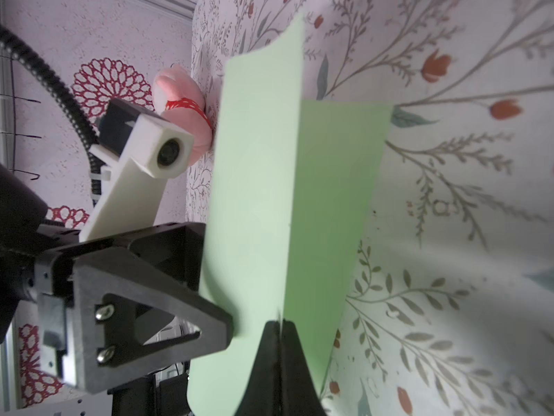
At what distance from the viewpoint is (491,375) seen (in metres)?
0.078

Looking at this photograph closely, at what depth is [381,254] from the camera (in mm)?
115

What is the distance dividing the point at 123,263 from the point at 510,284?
160mm

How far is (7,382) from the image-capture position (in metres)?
0.541

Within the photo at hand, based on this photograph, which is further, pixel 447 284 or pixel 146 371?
pixel 146 371

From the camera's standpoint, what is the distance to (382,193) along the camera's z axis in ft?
0.373

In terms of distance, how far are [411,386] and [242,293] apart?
0.087 metres

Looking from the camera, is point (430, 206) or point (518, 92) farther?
point (430, 206)

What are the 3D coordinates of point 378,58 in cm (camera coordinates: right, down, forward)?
(5.2, -7.1, 11.5)

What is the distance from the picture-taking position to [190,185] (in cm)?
56.2

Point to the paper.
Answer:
(256,180)

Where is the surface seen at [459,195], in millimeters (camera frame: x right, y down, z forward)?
(69, -4, 86)

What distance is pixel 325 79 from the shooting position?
150 mm

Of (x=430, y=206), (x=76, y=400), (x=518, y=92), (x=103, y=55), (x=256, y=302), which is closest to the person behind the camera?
(x=518, y=92)

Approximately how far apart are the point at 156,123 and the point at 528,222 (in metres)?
0.168

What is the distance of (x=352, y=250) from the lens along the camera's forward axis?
12.9 centimetres

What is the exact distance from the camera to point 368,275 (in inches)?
4.77
